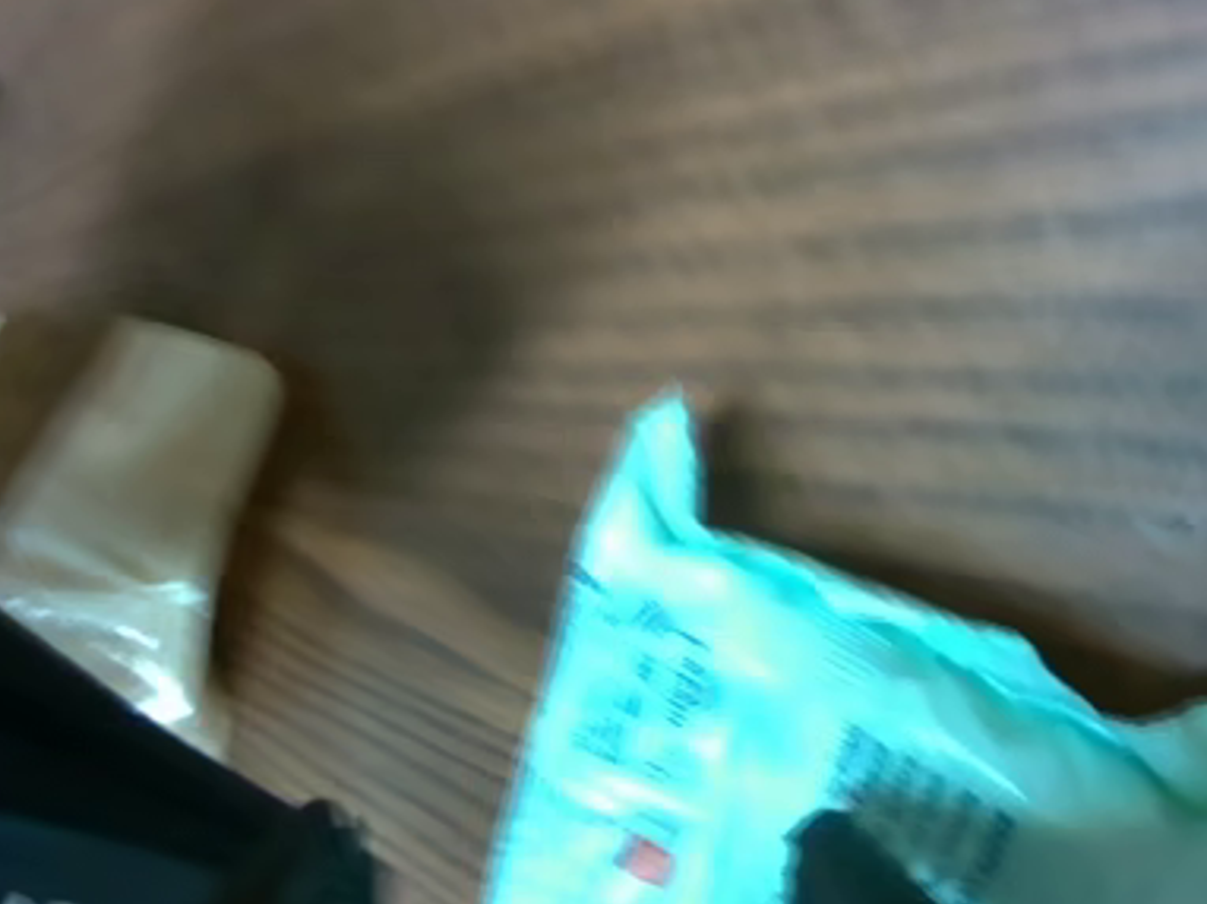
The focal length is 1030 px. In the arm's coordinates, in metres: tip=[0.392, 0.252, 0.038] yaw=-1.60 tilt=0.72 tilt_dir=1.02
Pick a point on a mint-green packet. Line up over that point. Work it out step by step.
Mint-green packet: pixel (772, 693)
Going straight down, the gripper lands at: (709, 795)
Offset right in the image ≈ 0.007 m
Offset up in the image ≈ 0.012 m
Image right, in the arm's axes = (cos(yaw), sin(yaw)) = (cos(-1.60), sin(-1.60)) = (-0.029, -1.000)
Image up, in the arm's axes = (-sin(yaw), cos(yaw)) = (1.000, -0.029)
Move = offset right · image right + offset up · image up = 0.007 · (-0.029, -1.000) + 0.012 · (1.000, -0.029) = (0.012, -0.007) m
New position = tip + move = (0.392, 0.252) + (0.012, -0.007) = (0.404, 0.245) m
Distance to move = √(0.012² + (-0.007)²) = 0.014 m
Already lined up (within 0.02 m)? 0.014 < 0.02, so yes
